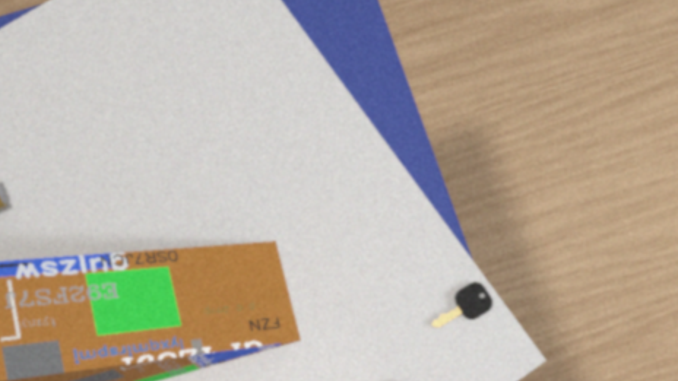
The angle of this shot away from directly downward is 19°.
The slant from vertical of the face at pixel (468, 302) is 90°.
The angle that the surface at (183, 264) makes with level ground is 34°.
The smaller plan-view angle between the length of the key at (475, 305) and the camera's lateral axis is 30°.
